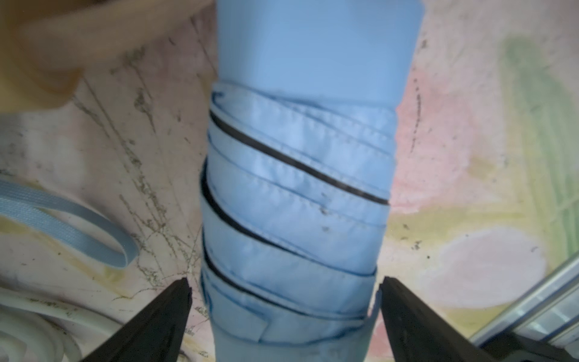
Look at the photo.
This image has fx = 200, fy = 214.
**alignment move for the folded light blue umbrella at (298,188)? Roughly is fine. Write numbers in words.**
zero centimetres right, six centimetres up

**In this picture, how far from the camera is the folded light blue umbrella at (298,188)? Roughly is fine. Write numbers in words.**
six centimetres

